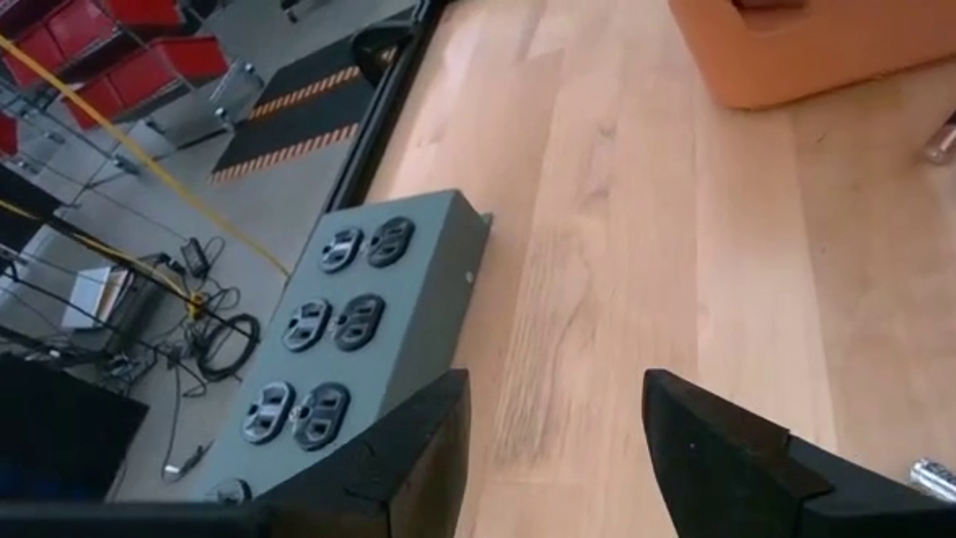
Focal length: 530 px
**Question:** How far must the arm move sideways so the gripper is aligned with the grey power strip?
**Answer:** The arm's lateral step to align the jaws with the grey power strip is 10 cm left.

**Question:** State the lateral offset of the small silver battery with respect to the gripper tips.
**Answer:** The left/right gap between the gripper fingers and the small silver battery measures 11 cm right.

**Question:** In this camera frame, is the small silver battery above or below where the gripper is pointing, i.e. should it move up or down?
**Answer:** To line up on the small silver battery, the camera view shows the gripper should go down.

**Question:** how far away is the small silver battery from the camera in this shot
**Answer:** The small silver battery has a depth from the camera of 16 cm.

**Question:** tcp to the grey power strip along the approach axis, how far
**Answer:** Depth-wise, along the approach, the grey power strip lies in front of the fingers by 14 cm.

